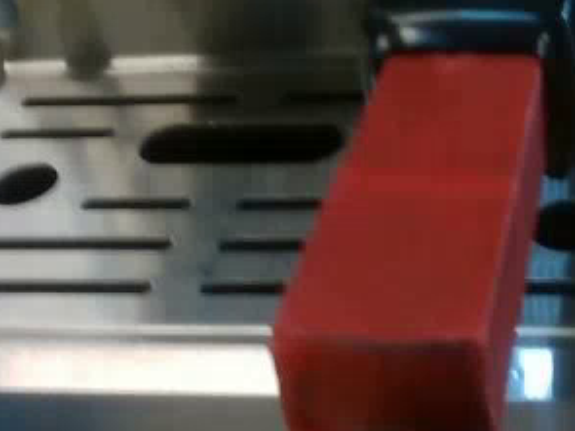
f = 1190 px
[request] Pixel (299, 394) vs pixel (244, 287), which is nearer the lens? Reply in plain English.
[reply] Between pixel (244, 287) and pixel (299, 394), the nearer to the camera turns out to be pixel (299, 394).
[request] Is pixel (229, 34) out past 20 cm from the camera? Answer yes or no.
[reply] yes
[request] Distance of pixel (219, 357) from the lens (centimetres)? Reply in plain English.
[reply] The picture puts pixel (219, 357) at a depth of 26.4 cm.
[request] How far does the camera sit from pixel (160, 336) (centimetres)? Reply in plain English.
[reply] The depth of pixel (160, 336) is 27.2 cm.
